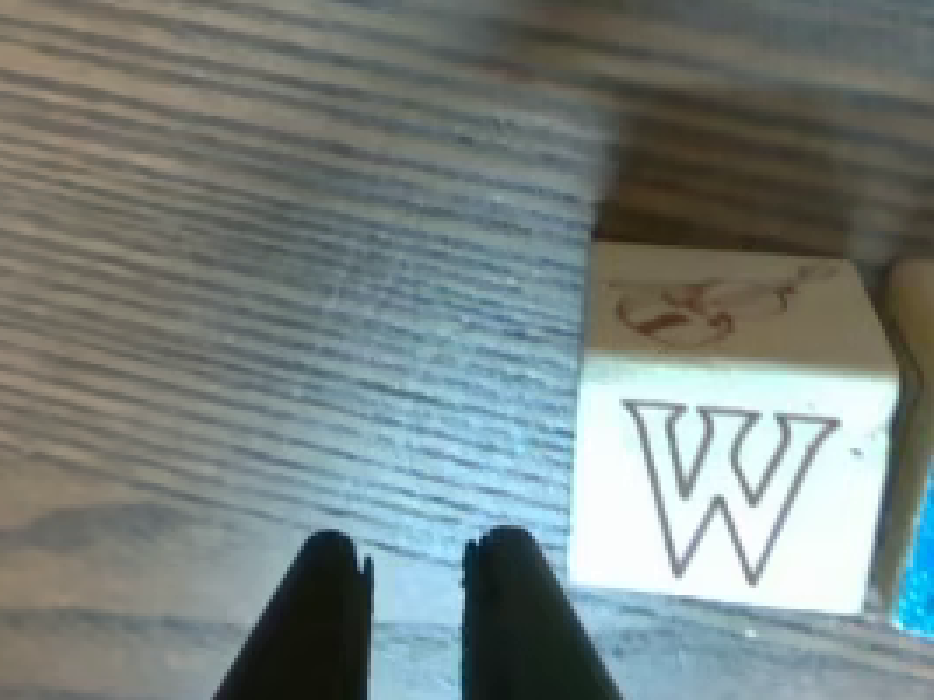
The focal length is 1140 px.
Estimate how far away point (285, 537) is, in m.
0.163
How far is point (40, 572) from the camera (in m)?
0.173
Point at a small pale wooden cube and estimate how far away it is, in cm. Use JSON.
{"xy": [739, 379], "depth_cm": 10.9}
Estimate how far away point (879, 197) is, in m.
0.131
